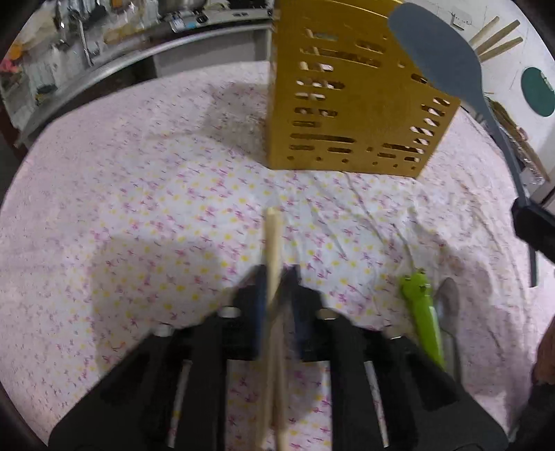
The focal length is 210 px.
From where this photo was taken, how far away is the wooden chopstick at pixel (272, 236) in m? I'd say 0.135 metres.
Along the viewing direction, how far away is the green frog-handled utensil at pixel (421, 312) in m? 0.106 metres or so.
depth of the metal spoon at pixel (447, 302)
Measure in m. Maybe 0.114 metres.
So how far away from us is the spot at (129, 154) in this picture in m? It's about 0.167 metres away.
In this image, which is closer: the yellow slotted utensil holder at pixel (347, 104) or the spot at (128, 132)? The yellow slotted utensil holder at pixel (347, 104).
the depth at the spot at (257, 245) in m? 0.134 metres.
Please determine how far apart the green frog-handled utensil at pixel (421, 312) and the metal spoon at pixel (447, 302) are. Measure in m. Around 0.035 metres.
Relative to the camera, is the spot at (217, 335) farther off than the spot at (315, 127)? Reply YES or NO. NO
